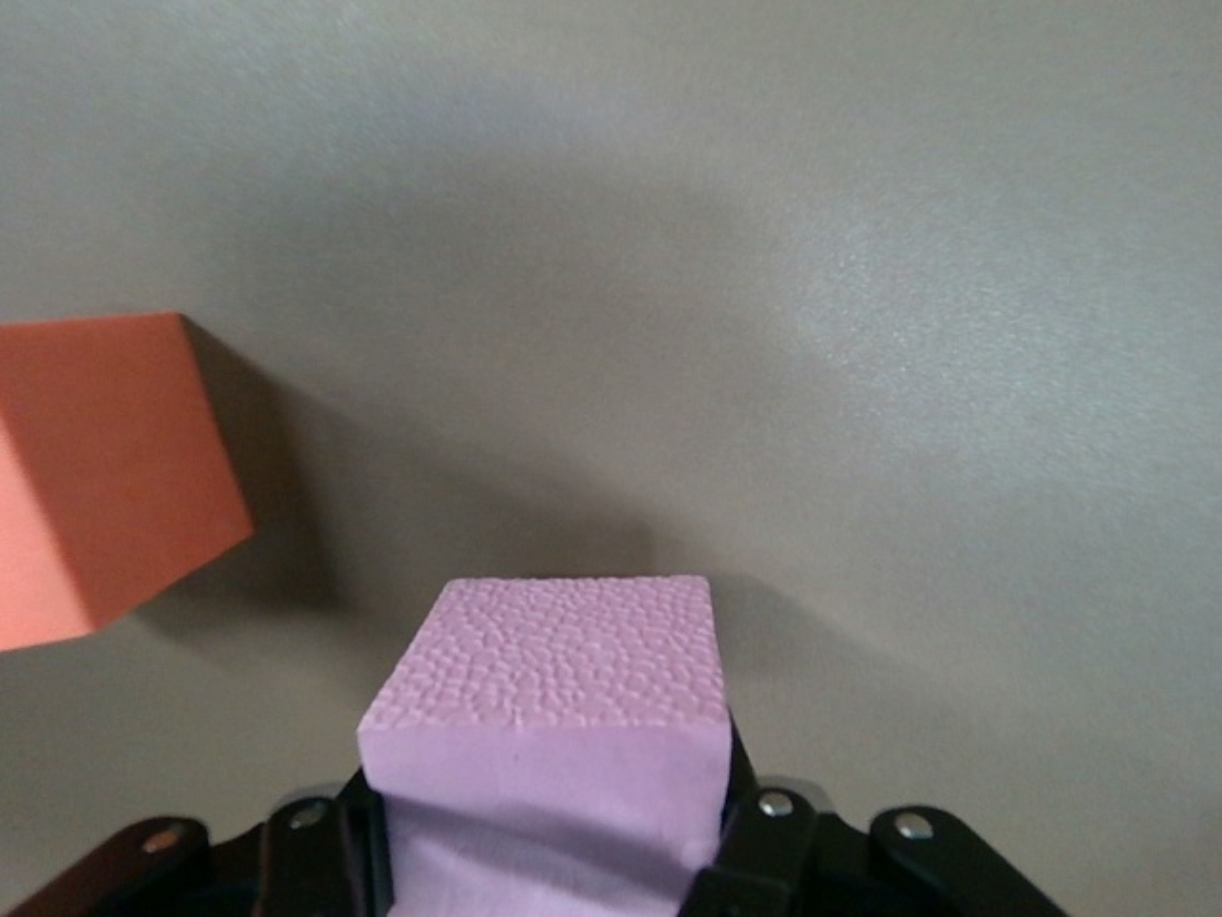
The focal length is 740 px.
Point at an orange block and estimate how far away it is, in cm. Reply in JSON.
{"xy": [121, 497], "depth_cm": 16.1}
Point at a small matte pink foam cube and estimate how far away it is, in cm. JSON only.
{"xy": [545, 736], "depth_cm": 12.0}
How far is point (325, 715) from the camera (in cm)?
21.4
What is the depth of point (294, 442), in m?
0.20
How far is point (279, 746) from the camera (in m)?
0.22
